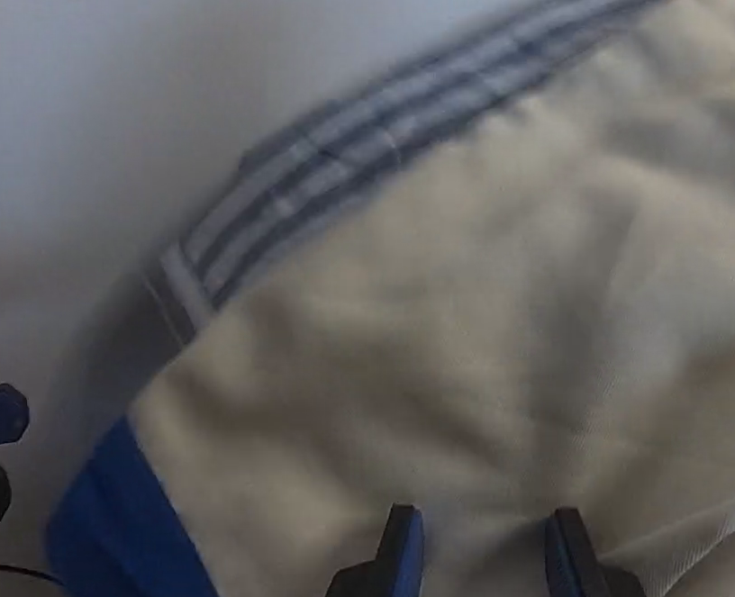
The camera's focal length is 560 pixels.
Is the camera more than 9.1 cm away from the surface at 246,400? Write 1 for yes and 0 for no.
1

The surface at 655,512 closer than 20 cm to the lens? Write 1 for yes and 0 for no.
1

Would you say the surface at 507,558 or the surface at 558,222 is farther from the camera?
the surface at 558,222

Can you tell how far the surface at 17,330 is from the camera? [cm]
31.4 cm

